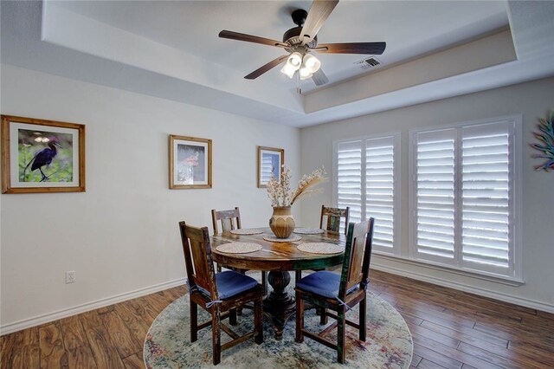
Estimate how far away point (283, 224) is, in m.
2.52
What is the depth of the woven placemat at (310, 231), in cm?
295.2
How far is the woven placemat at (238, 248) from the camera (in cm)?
217.4
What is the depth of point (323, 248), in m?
2.19
